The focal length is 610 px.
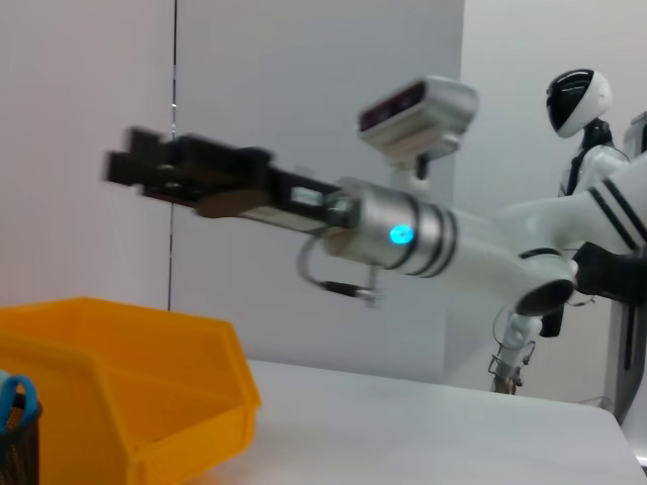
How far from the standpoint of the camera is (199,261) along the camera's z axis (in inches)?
34.89

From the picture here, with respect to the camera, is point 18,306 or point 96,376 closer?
point 96,376

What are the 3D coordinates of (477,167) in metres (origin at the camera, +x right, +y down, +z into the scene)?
(0.588, -0.288, 2.270)

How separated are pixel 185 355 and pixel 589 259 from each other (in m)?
1.68

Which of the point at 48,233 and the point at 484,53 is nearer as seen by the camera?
the point at 48,233

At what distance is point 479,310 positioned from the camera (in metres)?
2.35

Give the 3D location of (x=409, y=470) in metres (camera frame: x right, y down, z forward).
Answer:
(0.078, 0.190, 0.524)

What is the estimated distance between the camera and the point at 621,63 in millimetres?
2149

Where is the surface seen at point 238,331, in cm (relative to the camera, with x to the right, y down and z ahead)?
(-11.2, 12.2, 86.9)

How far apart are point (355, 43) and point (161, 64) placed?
0.884 feet

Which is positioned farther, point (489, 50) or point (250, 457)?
point (489, 50)

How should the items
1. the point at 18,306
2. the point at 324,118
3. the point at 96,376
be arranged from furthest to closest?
the point at 324,118 → the point at 18,306 → the point at 96,376

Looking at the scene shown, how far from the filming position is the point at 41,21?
2.089 ft

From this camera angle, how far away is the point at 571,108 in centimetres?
190.9

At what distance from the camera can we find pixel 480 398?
2.379ft

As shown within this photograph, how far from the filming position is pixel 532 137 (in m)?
2.22

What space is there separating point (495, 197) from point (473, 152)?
18.6 cm

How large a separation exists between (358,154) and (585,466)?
0.45 m

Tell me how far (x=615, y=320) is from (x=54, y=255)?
1771mm

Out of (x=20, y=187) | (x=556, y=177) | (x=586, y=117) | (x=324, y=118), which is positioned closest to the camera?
(x=20, y=187)

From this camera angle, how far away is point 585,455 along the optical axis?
1.890 ft

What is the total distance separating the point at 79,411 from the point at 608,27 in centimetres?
227.7

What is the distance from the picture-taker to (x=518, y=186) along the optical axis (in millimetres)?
2240
